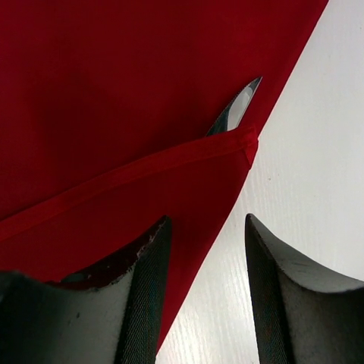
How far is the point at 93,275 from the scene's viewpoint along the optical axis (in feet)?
0.257

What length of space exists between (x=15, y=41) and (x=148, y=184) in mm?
82

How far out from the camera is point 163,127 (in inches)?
6.03

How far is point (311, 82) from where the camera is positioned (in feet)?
0.618

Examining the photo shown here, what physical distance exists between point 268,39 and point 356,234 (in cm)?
19.0

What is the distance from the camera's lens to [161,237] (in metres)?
0.120

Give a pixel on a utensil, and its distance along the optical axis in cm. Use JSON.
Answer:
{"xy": [236, 110], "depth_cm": 16.7}

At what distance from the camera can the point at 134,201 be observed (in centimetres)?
15.6

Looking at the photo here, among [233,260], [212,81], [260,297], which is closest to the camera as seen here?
[260,297]

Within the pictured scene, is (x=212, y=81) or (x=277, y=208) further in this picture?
(x=277, y=208)

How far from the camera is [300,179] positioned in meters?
0.206

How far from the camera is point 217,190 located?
0.553 ft

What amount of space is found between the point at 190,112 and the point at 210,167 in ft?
0.103

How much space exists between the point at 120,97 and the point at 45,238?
0.244ft

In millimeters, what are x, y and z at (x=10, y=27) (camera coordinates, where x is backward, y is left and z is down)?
(-119, 65, -59)

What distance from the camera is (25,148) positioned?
131mm

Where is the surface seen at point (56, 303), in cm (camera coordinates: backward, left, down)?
(-4.6, 1.9, 1.8)

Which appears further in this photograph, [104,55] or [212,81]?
[212,81]
